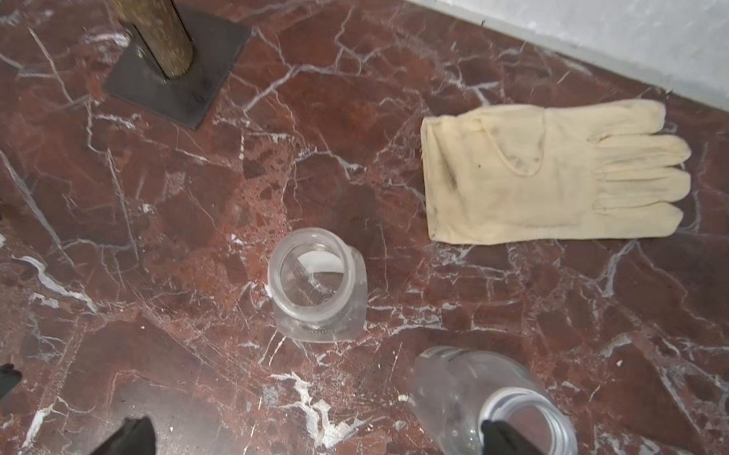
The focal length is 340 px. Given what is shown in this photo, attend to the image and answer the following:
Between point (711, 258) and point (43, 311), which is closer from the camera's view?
point (43, 311)

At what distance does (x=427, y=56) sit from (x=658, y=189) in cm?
26.4

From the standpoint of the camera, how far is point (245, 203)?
36.7cm

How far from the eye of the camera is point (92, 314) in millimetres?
326

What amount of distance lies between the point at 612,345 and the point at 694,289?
0.094 meters

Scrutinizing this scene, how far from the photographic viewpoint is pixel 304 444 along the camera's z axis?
310mm

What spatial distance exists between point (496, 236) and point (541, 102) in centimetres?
15.8

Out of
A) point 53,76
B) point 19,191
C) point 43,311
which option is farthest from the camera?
point 53,76

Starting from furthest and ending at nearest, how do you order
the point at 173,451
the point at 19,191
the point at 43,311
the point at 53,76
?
the point at 53,76, the point at 19,191, the point at 43,311, the point at 173,451

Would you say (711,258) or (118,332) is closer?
(118,332)

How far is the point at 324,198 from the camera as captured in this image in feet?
1.226

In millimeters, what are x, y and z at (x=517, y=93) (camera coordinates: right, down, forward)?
(166, -139, 419)

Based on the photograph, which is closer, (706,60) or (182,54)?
(182,54)

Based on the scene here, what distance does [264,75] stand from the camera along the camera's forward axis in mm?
411

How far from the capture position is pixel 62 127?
379 mm

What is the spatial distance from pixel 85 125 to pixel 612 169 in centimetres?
59.1

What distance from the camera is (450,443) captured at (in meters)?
0.223

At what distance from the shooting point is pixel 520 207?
377 millimetres

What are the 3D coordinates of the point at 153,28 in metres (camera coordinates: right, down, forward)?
(-0.222, -0.195, 0.337)

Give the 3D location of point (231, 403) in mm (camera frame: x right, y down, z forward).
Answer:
(-130, 160, 314)

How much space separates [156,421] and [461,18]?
1.765 ft

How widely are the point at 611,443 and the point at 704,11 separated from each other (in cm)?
38.9

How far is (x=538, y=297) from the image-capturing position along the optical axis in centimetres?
35.9
